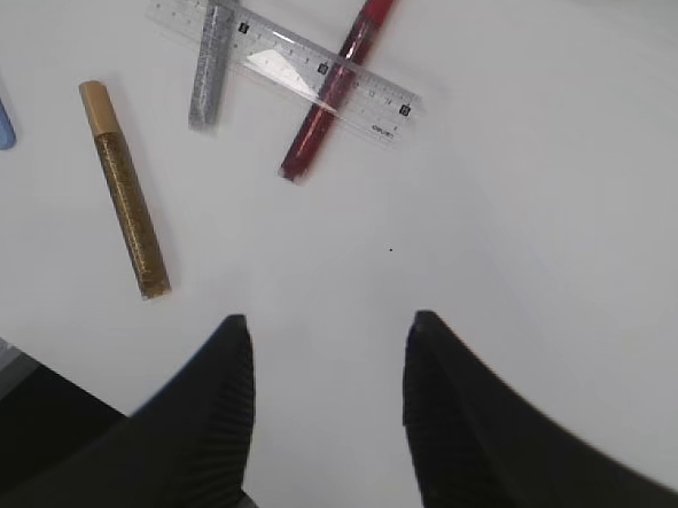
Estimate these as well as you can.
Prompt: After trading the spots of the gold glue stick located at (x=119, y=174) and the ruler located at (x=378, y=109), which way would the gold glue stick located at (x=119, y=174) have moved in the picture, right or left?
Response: Right.

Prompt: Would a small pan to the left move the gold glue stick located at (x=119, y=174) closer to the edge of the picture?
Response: No.

